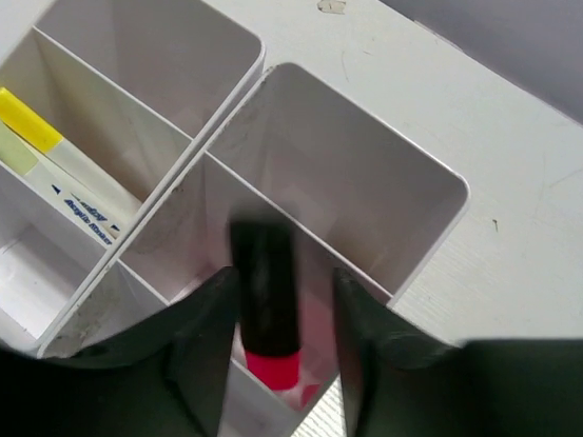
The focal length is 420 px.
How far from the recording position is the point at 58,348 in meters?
0.17

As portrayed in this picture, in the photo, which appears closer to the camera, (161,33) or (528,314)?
(161,33)

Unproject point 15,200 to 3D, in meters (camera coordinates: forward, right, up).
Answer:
(0.213, -0.142, 0.009)

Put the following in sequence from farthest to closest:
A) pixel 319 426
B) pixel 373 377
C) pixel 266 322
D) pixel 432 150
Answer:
pixel 432 150 → pixel 319 426 → pixel 266 322 → pixel 373 377

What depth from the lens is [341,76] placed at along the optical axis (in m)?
0.37

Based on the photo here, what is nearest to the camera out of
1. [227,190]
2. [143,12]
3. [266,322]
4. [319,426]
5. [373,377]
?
[373,377]

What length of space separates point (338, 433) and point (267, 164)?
0.509ft

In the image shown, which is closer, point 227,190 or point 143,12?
point 227,190

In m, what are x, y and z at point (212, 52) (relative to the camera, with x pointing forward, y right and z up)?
(0.194, -0.036, 0.077)

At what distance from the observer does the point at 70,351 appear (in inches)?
6.91

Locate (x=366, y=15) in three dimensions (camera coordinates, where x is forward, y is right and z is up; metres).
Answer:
(0.419, 0.076, 0.205)

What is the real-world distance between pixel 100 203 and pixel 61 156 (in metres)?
0.03

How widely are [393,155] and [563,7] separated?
331 mm

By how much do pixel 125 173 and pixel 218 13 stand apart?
106 mm

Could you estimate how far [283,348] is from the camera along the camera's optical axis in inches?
5.97

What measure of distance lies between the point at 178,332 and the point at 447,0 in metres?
0.47

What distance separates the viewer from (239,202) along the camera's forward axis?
17.9cm

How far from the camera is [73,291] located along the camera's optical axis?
0.784 ft

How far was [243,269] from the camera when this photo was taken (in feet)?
0.50

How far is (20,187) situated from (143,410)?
0.16m

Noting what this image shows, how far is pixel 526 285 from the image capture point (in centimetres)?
29.7

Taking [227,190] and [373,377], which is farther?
[227,190]

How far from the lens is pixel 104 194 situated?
0.22m
